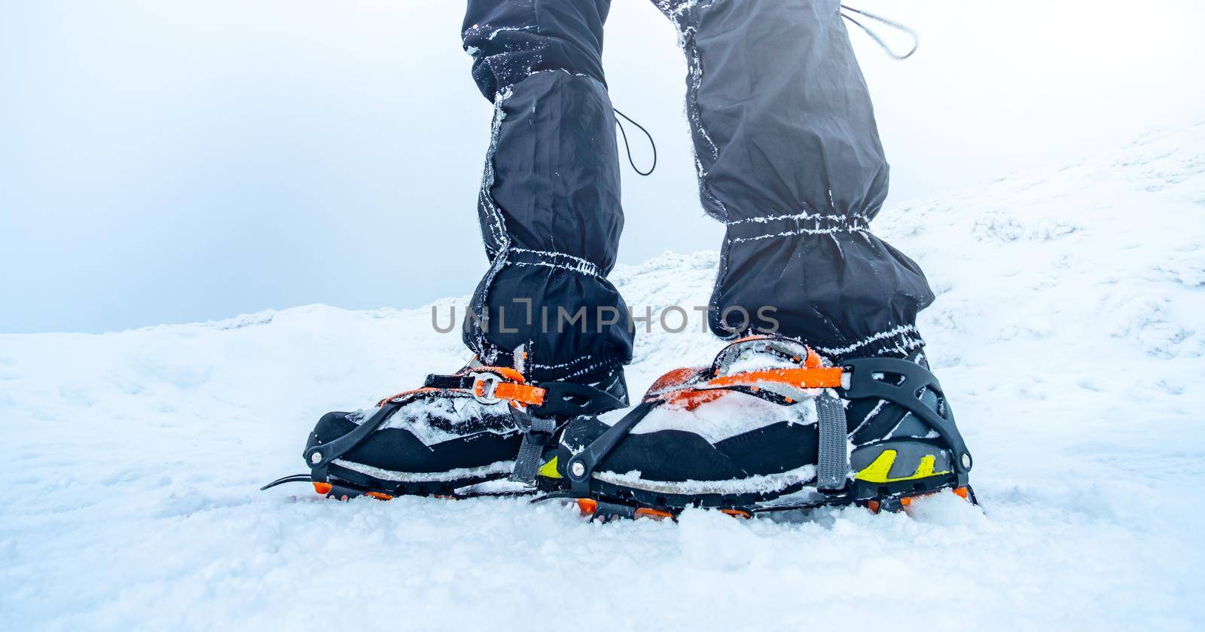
Which object is bigger overall: the gray nylon strap at pixel x=831, y=444 or the mountaineering boot at pixel x=768, y=438?
the mountaineering boot

What width must the gripper clear to close on the gray nylon strap at pixel x=831, y=444?
0.020 metres

How far into the scene is the orange crampon strap at pixel x=785, y=377, counting from the camera?
0.511 metres

